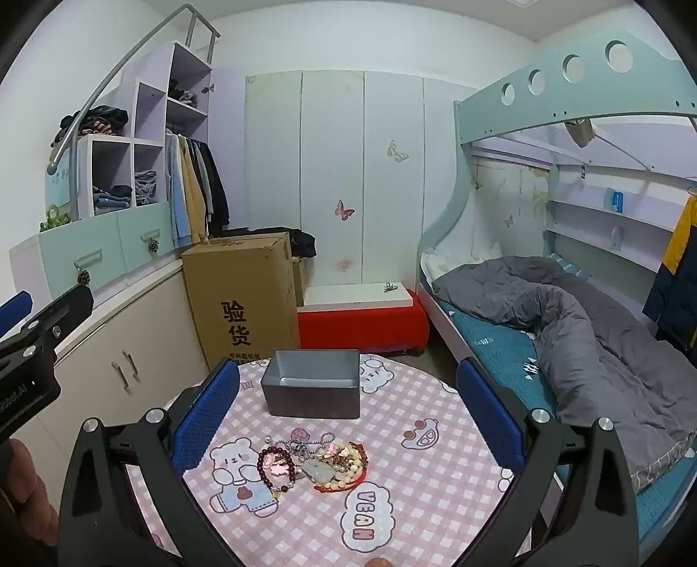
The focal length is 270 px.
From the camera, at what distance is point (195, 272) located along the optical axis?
101.3cm

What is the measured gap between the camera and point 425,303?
166.0 cm

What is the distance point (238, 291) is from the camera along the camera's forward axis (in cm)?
105.4

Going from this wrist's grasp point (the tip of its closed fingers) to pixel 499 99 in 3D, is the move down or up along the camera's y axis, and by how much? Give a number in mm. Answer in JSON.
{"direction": "up", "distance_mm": 955}

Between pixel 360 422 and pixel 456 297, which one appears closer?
pixel 360 422

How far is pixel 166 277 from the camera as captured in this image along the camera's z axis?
0.919 metres

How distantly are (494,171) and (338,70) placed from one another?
1.263 m

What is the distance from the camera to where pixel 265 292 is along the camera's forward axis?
106.4 cm

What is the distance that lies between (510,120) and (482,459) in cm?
132.8

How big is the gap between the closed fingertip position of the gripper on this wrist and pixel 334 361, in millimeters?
331

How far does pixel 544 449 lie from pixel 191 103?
1.832 metres

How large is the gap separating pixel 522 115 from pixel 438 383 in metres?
1.160

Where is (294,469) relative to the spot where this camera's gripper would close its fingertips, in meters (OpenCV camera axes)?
(-0.070, 0.203, 0.155)

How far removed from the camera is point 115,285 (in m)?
0.708

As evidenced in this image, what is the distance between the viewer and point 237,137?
138.5 centimetres

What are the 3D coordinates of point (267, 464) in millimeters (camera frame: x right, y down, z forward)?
(-106, 238, 288)

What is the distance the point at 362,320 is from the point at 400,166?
3.226ft

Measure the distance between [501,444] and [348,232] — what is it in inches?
66.78

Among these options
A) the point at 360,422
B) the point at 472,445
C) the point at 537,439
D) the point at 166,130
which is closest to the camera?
the point at 537,439

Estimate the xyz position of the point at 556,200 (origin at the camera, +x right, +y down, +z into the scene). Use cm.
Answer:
(159.5, -63.8, 152.9)

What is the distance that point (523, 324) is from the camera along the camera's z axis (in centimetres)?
105.3

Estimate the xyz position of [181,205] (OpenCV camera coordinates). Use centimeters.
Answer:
(-78.3, -37.3, 105.5)

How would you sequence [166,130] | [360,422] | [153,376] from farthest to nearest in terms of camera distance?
1. [166,130]
2. [153,376]
3. [360,422]

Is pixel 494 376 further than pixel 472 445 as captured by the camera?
Yes

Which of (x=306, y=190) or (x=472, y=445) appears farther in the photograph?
(x=306, y=190)

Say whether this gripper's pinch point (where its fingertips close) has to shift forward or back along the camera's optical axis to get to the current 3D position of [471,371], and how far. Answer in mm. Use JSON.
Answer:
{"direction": "back", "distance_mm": 38}

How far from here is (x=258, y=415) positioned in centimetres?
37.7
